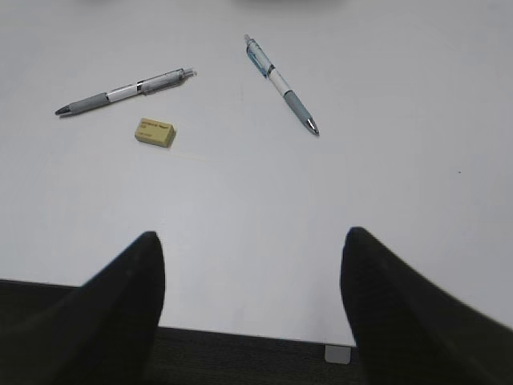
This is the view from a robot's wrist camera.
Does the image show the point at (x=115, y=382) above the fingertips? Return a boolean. false
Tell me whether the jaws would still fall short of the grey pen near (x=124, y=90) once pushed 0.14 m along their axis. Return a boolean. true
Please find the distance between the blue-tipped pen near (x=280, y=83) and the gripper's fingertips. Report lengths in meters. 0.313 m
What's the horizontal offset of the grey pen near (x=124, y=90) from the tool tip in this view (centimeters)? left 12.7 cm
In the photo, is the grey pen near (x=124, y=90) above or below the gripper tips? above
